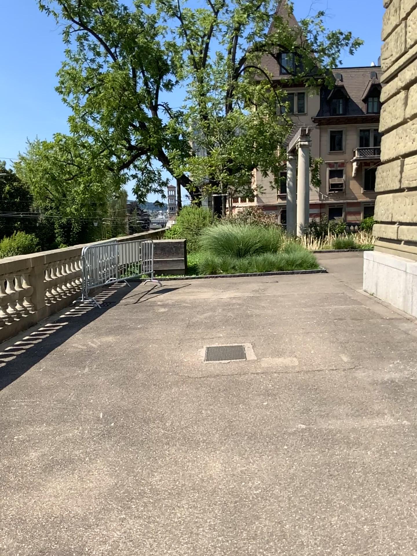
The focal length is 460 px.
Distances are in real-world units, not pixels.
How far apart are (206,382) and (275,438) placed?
4.21ft

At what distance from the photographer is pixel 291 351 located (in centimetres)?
495

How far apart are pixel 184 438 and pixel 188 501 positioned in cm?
73

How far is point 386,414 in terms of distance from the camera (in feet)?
10.9

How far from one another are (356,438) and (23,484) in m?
2.10

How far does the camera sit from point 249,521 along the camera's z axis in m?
2.27

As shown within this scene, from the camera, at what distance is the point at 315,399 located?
371 centimetres

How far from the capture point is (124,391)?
4.23m

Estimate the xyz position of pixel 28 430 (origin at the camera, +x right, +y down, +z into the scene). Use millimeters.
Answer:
(-1334, 1176, 3424)

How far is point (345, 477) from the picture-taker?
2.61m

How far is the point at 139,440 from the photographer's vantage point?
321cm

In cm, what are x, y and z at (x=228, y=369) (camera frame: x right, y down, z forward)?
(21, 98, 464)

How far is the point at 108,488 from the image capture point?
8.68ft

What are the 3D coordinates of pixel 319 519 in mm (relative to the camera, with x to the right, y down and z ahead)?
(549, 1216, 2264)

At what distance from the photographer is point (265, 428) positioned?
10.8ft
